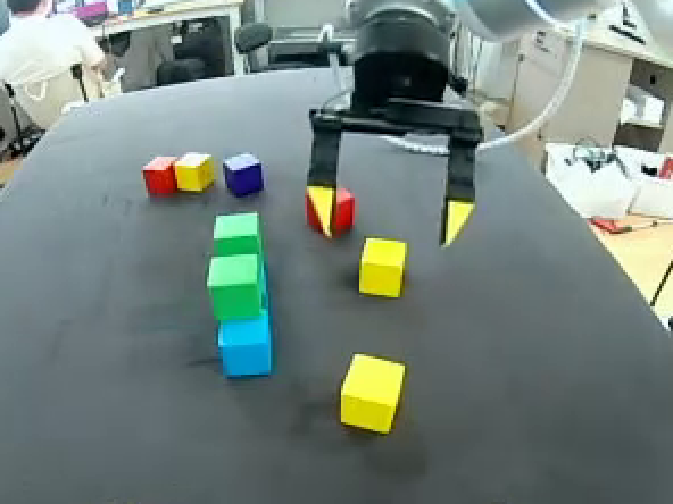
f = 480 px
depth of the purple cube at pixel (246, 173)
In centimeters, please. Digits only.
47
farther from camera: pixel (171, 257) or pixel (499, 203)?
pixel (499, 203)
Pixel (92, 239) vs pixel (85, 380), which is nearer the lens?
pixel (85, 380)
